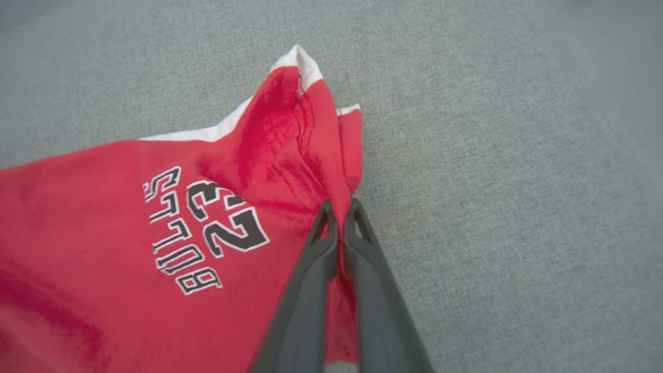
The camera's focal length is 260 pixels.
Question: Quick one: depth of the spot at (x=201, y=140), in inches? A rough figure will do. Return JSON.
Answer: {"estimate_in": 6}

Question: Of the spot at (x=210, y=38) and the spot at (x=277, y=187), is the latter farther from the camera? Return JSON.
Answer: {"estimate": false}

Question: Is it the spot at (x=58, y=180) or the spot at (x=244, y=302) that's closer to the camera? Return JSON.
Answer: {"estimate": "spot at (x=244, y=302)"}

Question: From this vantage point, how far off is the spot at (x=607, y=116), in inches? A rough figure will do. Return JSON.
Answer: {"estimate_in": 6}

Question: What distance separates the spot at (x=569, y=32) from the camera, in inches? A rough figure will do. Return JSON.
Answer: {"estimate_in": 7}

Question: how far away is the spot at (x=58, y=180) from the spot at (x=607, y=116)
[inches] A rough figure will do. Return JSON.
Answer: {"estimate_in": 14}

